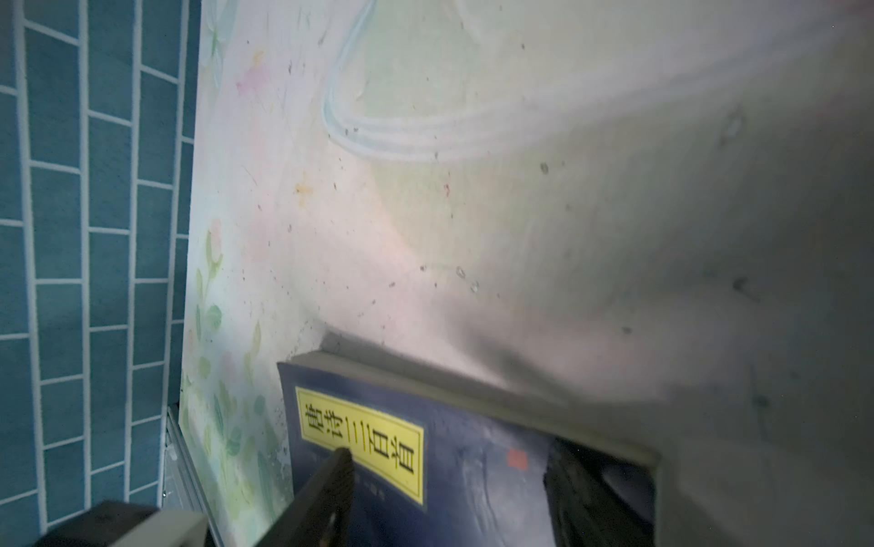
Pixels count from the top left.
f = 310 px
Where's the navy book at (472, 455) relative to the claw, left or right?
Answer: Right.
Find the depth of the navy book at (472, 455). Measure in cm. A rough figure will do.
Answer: About 11 cm.
